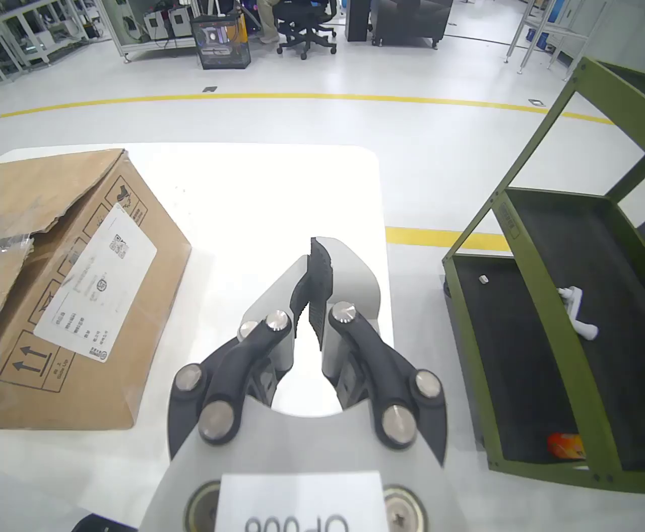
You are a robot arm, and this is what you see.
Is it more than 200 mm from the camera to the surface at (x=345, y=148)? True or false?
Answer: true
Tell me the distance between the surface at (x=189, y=100) and the surface at (x=477, y=335). In millimeters, please. Roughly is fine. Tell me briefly.
Answer: roughly 2490 mm
what depth is the surface at (x=257, y=55) at
In millimeters, please. Roughly is fine. Tell me briefly.
Answer: 2469 mm or so.
Report the depth value at the surface at (x=189, y=100). In millimeters, please. Roughly is fine. Tell me briefly.
Answer: Close to 1933 mm.
Which one's further back, the surface at (x=477, y=335) or the surface at (x=63, y=366)? Tell me briefly.
Answer: The surface at (x=477, y=335), by depth.
How far off is the surface at (x=149, y=170) from the surface at (x=257, y=55)? In millimeters, please. Roughly is fine. Tell me briefly.
Answer: That's roughly 2808 mm.
Can you tell how far the surface at (x=418, y=318) is from the camera? In millimeters, please. Roughly is fine. Tell me briefly.
Answer: About 903 mm from the camera.
How far back from the lens is the surface at (x=149, y=170)? In millimeters, please. Roughly is fine. Tell me briefly.
Answer: It's roughly 473 mm from the lens.
